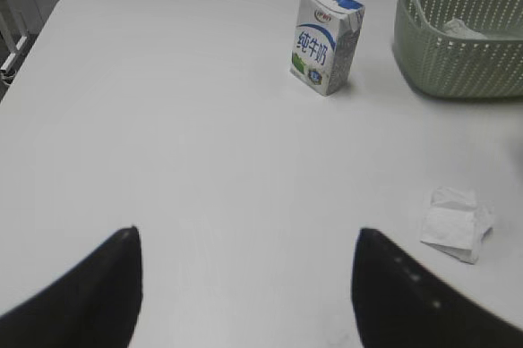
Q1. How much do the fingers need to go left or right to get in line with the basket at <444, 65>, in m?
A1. Right: 0.213 metres

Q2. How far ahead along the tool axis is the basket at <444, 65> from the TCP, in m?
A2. 0.369 metres

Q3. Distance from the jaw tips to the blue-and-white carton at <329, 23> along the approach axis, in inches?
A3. 14.9 inches

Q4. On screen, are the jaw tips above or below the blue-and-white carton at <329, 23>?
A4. Below

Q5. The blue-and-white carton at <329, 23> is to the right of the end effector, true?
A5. Yes

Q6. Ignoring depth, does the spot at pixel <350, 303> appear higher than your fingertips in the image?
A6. No

